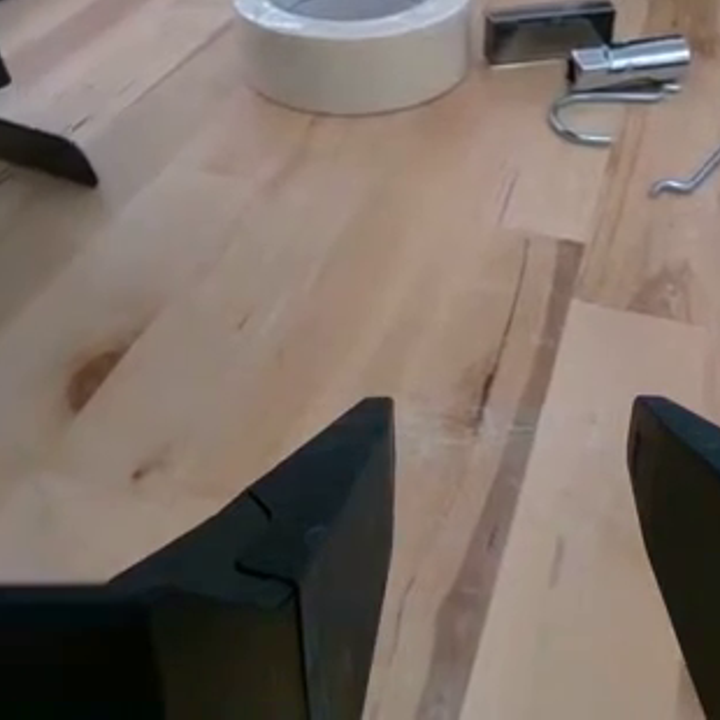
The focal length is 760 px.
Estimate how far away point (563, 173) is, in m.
0.313
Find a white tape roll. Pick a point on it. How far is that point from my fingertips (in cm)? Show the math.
Where the fingertips would meet: pixel (519, 440), depth ≈ 11.0 cm
White tape roll: pixel (393, 56), depth ≈ 32.7 cm
Ahead = object depth - fingertip depth = 32.7 - 11.0 = 21.7 cm
Right of the fingertips ≈ -3.4 cm
Down from the fingertips ≈ -12.9 cm
Total distance = sqrt(ahead^2 + right^2 + down^2) = sqrt(21.7^2 + (-3.4)^2 + (-12.9)^2) = 25.5 cm
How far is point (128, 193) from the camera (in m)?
0.300
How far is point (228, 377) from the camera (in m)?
0.233
